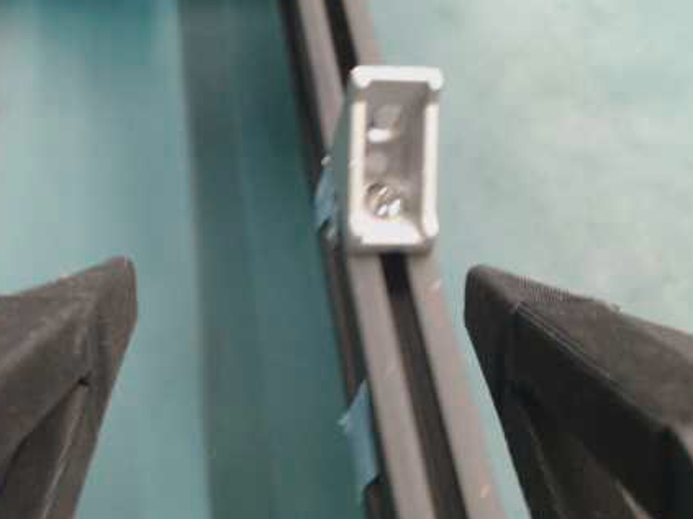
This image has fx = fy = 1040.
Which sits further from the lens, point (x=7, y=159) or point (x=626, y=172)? point (x=626, y=172)
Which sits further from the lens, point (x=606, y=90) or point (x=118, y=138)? point (x=606, y=90)
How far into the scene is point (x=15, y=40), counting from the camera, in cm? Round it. roughly 30 cm
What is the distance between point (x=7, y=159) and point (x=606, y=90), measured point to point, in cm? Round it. roughly 19 cm
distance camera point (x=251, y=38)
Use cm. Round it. roughly 32 cm
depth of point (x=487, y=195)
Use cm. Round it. roughly 29 cm
